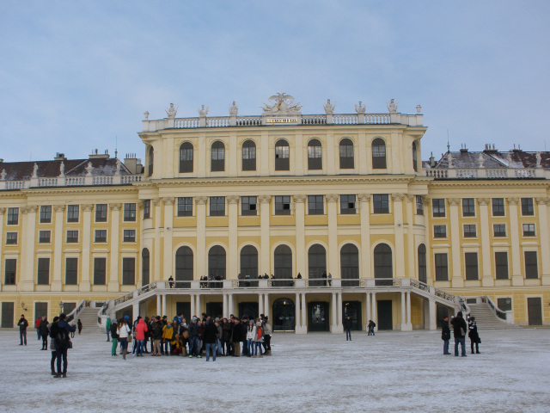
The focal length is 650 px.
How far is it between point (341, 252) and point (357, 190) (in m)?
5.13

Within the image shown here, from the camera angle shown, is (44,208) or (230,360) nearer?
(230,360)

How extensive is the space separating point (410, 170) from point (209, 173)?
1637 centimetres

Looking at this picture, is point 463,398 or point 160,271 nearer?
point 463,398

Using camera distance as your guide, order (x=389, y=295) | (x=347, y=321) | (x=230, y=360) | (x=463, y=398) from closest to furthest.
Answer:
(x=463, y=398) → (x=230, y=360) → (x=347, y=321) → (x=389, y=295)

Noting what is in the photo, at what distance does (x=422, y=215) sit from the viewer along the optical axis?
176 feet

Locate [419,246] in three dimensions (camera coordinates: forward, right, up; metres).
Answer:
(52.66, 11.79, -3.25)

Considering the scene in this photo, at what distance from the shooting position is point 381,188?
51.9m

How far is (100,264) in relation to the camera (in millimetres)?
55781

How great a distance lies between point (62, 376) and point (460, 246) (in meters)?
40.7

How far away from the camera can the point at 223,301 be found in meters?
50.9

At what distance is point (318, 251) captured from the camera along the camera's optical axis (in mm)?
51531

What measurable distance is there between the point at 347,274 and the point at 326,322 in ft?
13.4

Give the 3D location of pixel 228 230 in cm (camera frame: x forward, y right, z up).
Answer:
(5203, -377, -190)

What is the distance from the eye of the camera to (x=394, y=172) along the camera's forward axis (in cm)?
5216

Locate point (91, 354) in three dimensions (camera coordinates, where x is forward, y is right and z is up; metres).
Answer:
(28.28, -8.02, -6.48)

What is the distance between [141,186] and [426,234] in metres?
24.2

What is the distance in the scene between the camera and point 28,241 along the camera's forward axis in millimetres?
56656

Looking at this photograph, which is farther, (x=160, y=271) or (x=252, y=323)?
(x=160, y=271)

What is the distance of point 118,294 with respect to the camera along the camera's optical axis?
5456cm

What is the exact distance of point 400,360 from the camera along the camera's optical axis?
81.8 ft

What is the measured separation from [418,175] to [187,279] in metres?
20.4

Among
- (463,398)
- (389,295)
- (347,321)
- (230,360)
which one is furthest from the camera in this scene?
(389,295)
